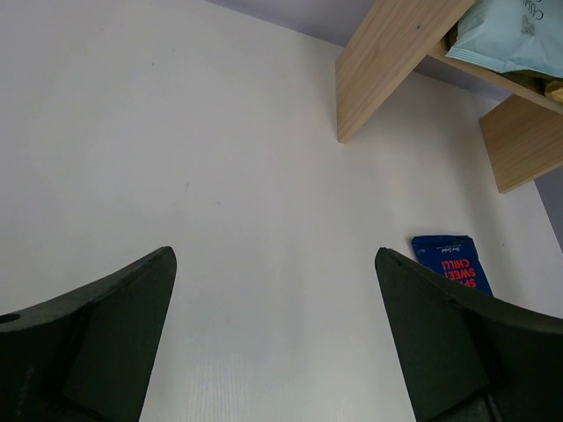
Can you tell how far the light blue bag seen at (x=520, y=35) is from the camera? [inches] 15.8 in
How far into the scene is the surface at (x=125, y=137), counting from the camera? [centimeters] 44.6 cm
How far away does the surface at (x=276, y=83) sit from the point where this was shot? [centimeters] 59.3 cm
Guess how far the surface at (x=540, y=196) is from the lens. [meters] 0.766 m
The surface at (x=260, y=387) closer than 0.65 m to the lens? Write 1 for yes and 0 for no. 1
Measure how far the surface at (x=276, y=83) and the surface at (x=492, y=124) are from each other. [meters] 0.510 m
